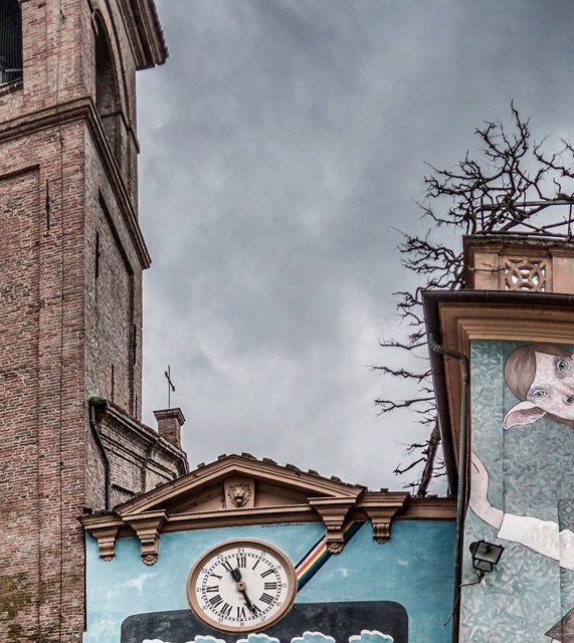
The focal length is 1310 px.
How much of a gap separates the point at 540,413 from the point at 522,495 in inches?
36.2

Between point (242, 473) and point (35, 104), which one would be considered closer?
point (242, 473)

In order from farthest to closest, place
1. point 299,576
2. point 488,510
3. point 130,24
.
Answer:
point 130,24 > point 299,576 > point 488,510

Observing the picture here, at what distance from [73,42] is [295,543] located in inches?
390

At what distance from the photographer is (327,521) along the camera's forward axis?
59.4 ft

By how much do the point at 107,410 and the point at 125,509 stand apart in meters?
2.38

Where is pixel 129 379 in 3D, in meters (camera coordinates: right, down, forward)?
(-2.94, 1.09, 24.47)

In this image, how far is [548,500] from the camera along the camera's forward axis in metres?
13.4

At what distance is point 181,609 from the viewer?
60.3 ft

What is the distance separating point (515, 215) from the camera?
20884mm

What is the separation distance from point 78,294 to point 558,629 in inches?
422

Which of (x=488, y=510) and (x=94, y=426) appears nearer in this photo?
(x=488, y=510)

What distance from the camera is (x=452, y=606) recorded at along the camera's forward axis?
56.3ft

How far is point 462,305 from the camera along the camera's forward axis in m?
13.8

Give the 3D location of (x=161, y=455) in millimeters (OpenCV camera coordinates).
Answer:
(-2272, 2430, 23619)

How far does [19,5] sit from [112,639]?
11.9 m

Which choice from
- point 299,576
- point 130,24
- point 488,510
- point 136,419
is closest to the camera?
point 488,510

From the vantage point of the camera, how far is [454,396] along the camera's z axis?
16.6 m

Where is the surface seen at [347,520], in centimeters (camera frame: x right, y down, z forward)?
(84, 279, 1812)

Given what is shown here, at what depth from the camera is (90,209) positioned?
22171 millimetres

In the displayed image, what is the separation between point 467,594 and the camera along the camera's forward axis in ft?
43.3

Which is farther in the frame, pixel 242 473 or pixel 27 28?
pixel 27 28

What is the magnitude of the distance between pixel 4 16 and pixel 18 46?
28.1 inches
